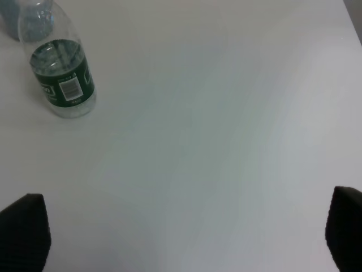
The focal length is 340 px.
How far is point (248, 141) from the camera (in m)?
0.388
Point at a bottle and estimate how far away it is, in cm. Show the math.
Pixel: (59, 74)
Endpoints: (30, 66), (81, 45)
Span in pixels = √((81 - 30)² + (66 - 45)²) = 55 px
Real span ≈ 5.3 cm
Depth = focal length × real span / span in pixels = 340 × 5.3 / 55 = 32.8 cm
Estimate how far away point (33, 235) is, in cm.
10.8
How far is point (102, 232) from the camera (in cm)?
32.6
